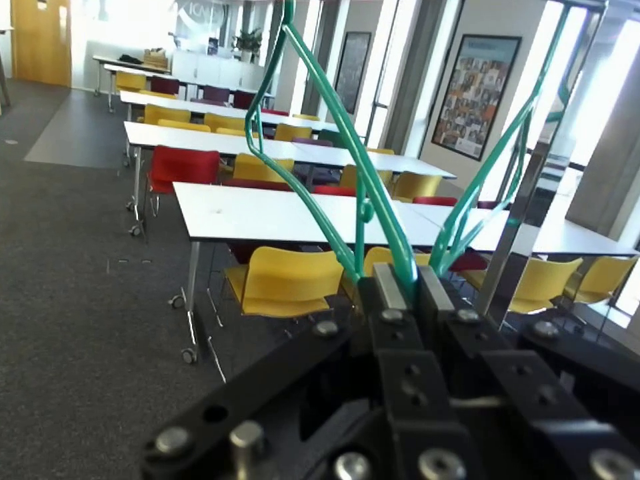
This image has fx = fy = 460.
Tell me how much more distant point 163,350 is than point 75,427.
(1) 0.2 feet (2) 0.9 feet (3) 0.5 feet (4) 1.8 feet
(4)
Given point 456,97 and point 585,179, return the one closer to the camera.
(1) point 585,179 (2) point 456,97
(1)
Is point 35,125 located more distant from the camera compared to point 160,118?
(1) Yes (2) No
(1)
